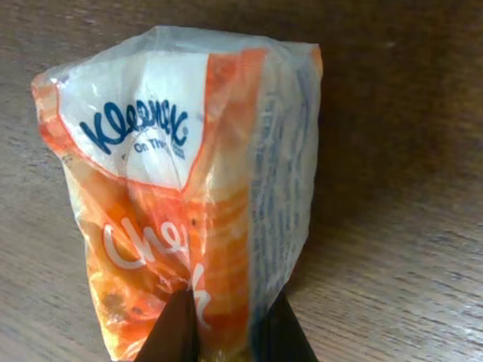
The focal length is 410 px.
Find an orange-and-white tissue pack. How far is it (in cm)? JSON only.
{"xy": [177, 117], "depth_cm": 6.7}
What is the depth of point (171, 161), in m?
0.070
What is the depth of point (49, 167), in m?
0.120
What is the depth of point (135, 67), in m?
0.071
